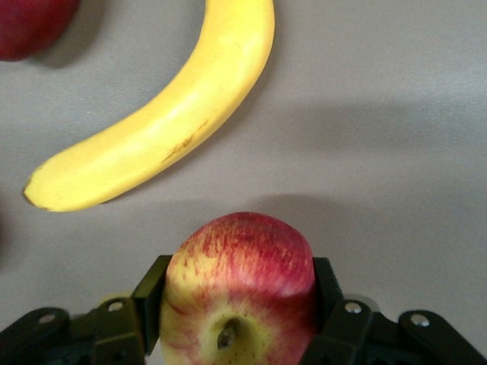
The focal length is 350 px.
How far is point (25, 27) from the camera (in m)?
0.175
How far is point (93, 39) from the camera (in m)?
0.211
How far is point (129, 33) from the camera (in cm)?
21.1
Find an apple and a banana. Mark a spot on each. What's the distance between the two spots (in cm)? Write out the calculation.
Apple: at (239, 304), depth ≈ 12.3 cm
Banana: at (125, 154), depth ≈ 17.9 cm
Offset in the image plane ≈ 8.2 cm
Depth offset = 17.9 - 12.3 = 5.6 cm
Straight-line distance = √(offset in the image plane² + depth offset²) = √(8.2² + 5.6²) = 9.9 cm
